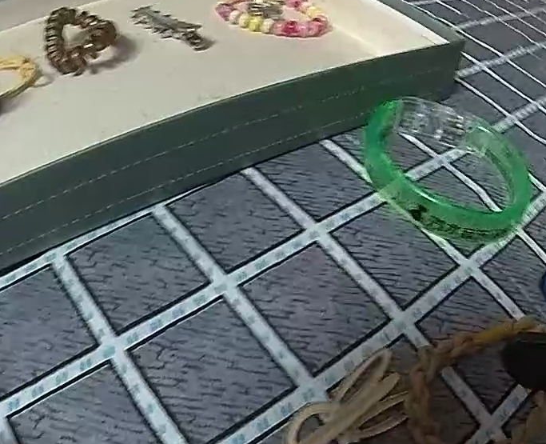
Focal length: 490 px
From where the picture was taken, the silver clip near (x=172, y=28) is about 25.3 centimetres away.
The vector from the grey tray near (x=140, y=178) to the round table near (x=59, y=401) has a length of 7.6 centimetres.
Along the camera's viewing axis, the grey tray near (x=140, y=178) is 15.7 centimetres out.
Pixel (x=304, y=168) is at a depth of 19.3 centimetres.
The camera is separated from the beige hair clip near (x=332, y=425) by 12.3 centimetres.
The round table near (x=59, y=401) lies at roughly 11.7 centimetres from the camera.
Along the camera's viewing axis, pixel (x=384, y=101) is 21.3 centimetres out.
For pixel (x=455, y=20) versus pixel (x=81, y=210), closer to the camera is pixel (x=81, y=210).
